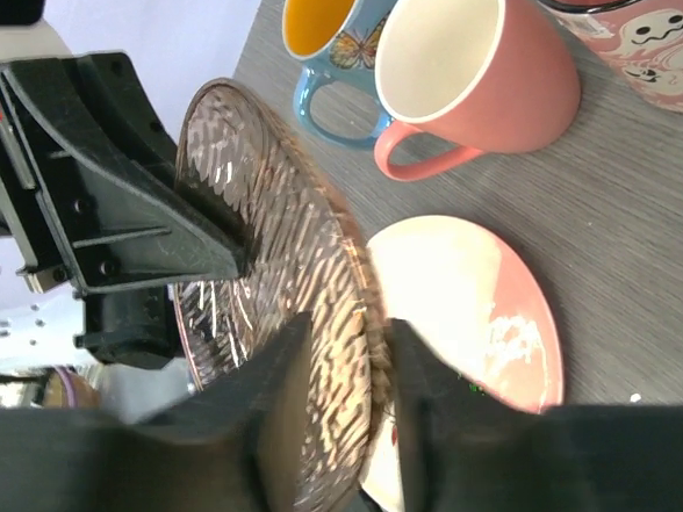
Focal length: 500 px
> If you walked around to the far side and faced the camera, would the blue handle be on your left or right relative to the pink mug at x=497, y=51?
right
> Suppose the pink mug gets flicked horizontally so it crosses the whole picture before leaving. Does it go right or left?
left
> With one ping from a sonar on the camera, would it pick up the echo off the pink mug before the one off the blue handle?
yes
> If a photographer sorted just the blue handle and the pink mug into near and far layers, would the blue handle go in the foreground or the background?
the background
